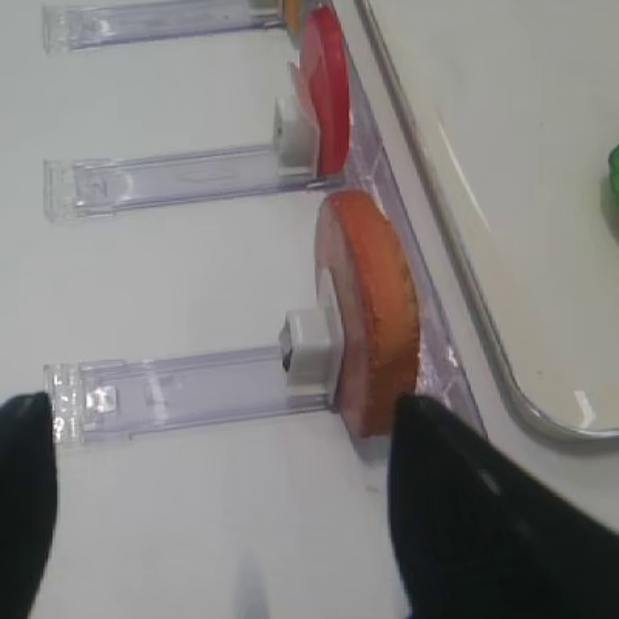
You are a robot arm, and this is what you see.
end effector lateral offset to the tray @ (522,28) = right by 0.19 m
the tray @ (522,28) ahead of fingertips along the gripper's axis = 0.39 m
